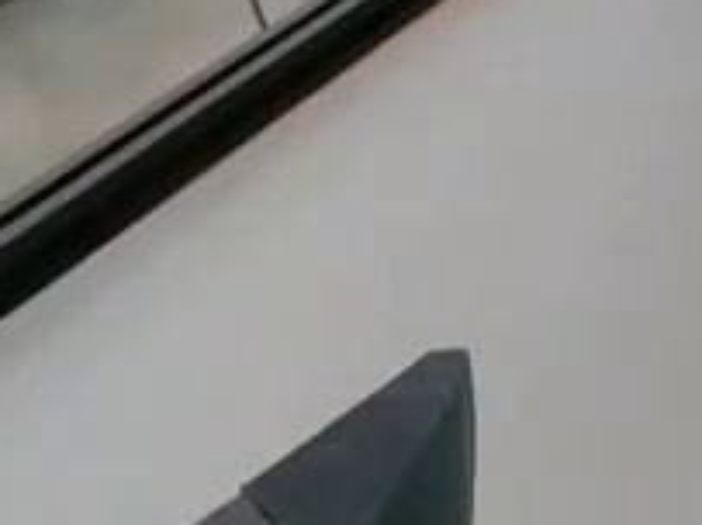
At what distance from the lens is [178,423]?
28.9cm

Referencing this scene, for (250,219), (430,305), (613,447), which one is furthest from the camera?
(250,219)

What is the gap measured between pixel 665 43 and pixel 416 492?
0.33 metres

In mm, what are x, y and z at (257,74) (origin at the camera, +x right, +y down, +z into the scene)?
(-30, -65, 392)

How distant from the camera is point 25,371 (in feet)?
1.04

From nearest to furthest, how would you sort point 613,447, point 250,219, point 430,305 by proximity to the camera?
point 613,447 < point 430,305 < point 250,219

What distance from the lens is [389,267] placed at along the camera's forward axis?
0.32 m

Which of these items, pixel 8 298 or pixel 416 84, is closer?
pixel 8 298

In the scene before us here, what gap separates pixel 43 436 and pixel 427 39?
0.669ft

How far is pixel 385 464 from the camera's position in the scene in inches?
3.15

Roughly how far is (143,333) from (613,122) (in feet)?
0.51

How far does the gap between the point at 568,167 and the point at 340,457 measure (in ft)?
0.87

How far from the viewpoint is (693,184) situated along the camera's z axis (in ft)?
1.04

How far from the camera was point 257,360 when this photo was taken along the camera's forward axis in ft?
0.99

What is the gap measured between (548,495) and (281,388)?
7.8 centimetres

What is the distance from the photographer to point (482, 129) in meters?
0.36

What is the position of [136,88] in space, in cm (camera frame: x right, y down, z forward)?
(-44.0, -37.3, 247.8)

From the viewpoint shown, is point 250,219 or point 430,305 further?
point 250,219

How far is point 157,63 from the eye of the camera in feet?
8.36

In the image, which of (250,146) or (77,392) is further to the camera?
(250,146)

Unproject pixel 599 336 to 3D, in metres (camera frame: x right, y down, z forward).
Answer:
(0.063, 0.019, 0.277)

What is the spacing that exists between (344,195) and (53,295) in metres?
0.09

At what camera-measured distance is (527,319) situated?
288 millimetres
